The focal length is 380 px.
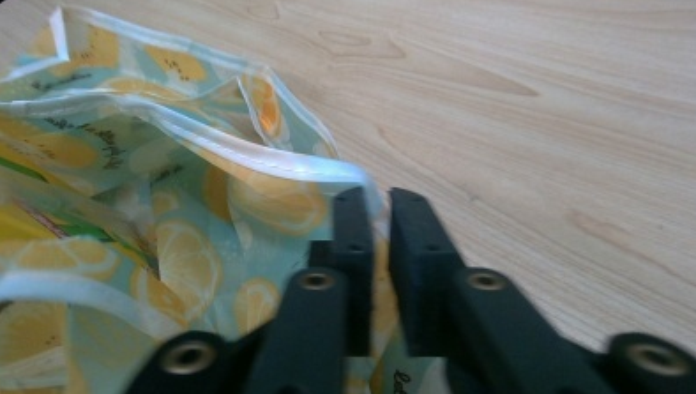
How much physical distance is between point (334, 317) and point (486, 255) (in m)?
0.101

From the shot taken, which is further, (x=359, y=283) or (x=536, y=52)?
(x=536, y=52)

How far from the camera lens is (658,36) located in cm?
17.8

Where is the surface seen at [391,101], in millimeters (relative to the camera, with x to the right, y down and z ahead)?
(22, -48, 194)

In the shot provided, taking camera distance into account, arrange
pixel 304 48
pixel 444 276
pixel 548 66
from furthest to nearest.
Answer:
pixel 304 48 → pixel 548 66 → pixel 444 276

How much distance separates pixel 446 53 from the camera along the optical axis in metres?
0.202

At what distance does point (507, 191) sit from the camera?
15.7 cm

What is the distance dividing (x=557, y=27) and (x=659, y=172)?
0.091 m

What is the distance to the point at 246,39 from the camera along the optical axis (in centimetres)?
24.9

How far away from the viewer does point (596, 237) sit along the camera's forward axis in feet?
0.459

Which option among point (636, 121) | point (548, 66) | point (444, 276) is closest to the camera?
point (444, 276)

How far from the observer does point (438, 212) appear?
15.9cm

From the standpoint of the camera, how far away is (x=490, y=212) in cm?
15.4

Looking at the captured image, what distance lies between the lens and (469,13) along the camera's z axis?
214mm

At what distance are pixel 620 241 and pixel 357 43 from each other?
0.163 metres

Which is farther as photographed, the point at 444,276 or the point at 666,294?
the point at 666,294

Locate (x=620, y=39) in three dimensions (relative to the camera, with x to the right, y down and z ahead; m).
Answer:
(0.129, -0.074, 0.182)

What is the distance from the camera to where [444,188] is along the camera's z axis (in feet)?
0.536

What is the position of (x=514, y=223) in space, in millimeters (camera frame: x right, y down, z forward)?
(65, 10, 149)

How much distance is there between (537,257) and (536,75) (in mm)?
92

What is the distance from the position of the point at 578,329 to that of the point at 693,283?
40 mm

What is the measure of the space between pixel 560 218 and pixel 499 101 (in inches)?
2.49

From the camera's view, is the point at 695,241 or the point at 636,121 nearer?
the point at 695,241
